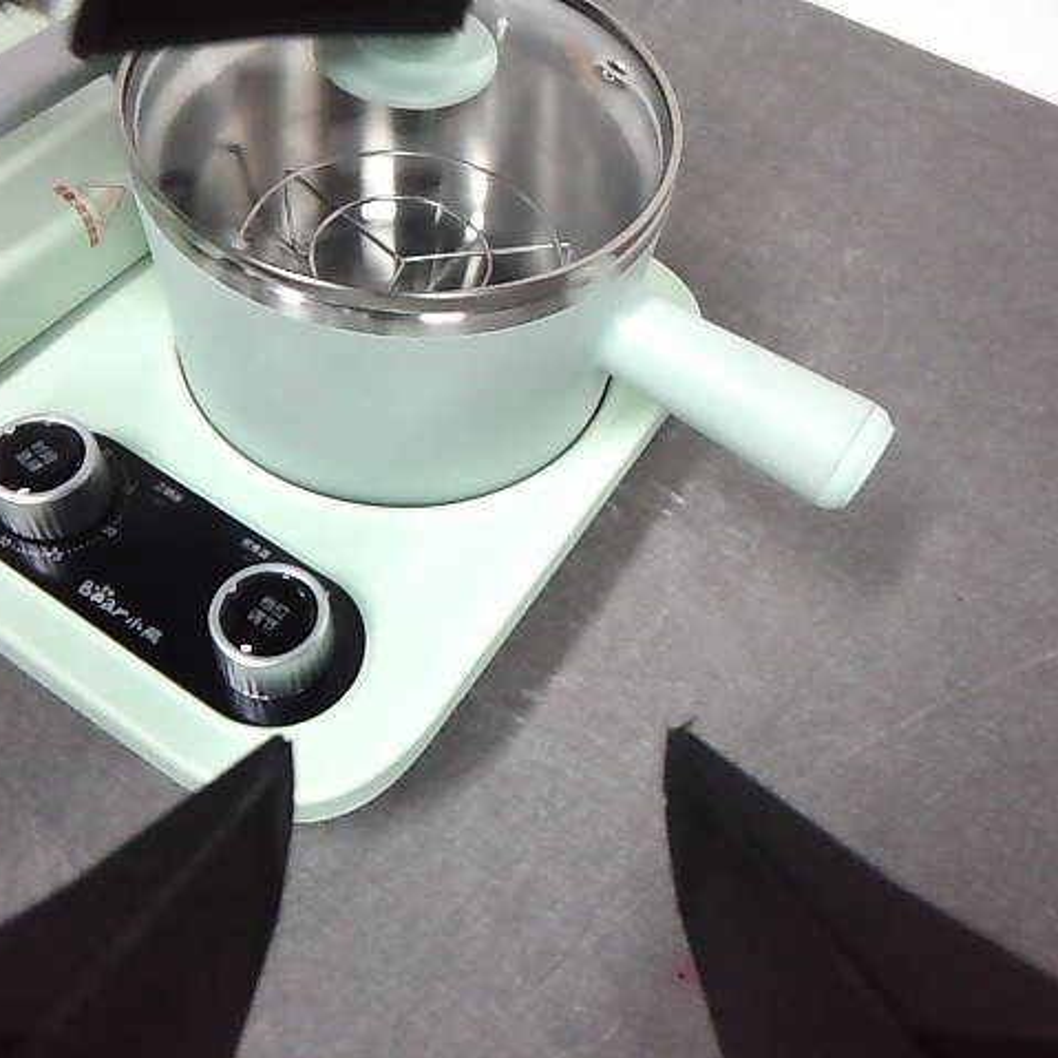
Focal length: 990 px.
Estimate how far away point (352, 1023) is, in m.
0.29
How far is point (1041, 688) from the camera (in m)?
0.37
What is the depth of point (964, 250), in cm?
49.8
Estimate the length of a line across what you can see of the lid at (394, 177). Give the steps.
True size ≈ 14.6 cm
Edge pixels: (154, 215), (680, 133)
Size in the image = √((680 − 154)² + (215 − 133)²) = 532 px
